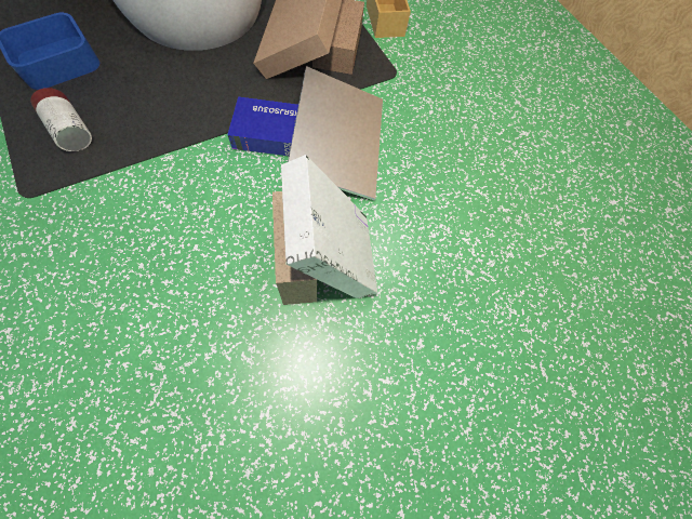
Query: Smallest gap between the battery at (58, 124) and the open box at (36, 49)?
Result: 4 centimeters.
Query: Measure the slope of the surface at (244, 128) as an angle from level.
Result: 0°.
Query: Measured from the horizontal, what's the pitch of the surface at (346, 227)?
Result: 60°.
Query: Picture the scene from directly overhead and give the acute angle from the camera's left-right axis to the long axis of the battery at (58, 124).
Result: 52°.
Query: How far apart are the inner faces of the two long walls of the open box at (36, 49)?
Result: 6 centimeters.
